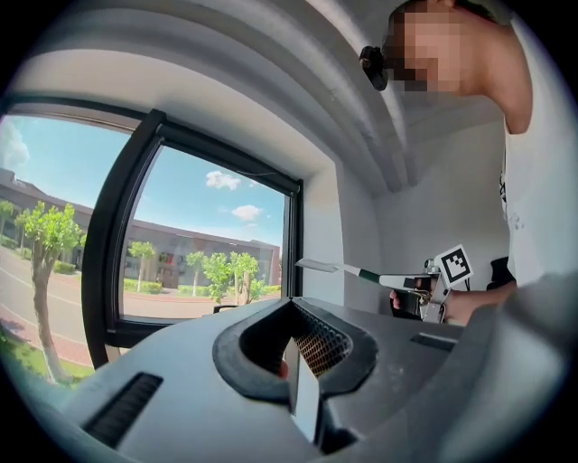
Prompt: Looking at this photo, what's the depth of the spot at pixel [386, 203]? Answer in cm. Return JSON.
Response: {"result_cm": 140.6}

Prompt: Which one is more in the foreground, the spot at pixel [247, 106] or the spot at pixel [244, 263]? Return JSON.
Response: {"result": "spot at pixel [247, 106]"}

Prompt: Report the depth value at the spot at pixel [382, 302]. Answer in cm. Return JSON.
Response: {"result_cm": 111.9}

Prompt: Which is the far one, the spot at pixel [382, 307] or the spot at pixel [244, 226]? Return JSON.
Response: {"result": "spot at pixel [382, 307]"}

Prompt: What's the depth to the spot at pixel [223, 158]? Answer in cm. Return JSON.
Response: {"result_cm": 58.6}

